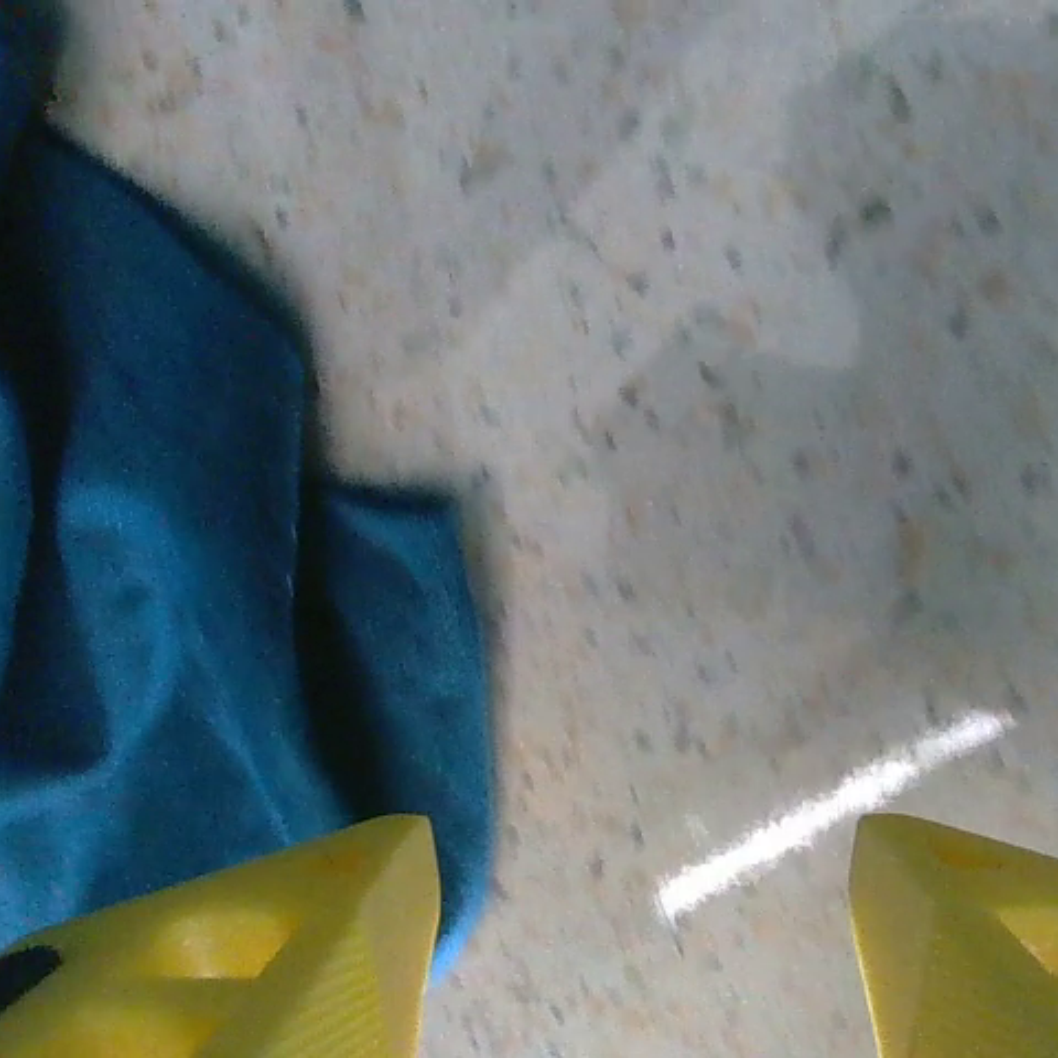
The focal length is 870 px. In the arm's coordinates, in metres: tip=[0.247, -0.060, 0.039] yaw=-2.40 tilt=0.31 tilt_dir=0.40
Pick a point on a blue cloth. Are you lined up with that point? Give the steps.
Blue cloth: pixel (201, 655)
Spot straight below the gripper: (701, 718)
Offset right in the picture ≈ -0.072 m
Offset up in the picture ≈ 0.006 m
Picture right, in the arm's axes = (cos(yaw), sin(yaw)) = (cos(-2.40), sin(-2.40)) = (-0.737, -0.675)
Picture up, in the arm's axes = (-sin(yaw), cos(yaw)) = (0.675, -0.737)
Move = offset right × picture right + offset up × picture up = -0.072 × (-0.737, -0.675) + 0.006 × (0.675, -0.737) = (0.057, 0.044) m
New position = tip + move = (0.247, -0.060) + (0.057, 0.044) = (0.304, -0.016) m
Distance to move = √(0.057² + 0.044²) = 0.072 m
Lined up (within 0.02 m)? 0.072 ≥ 0.02, so no
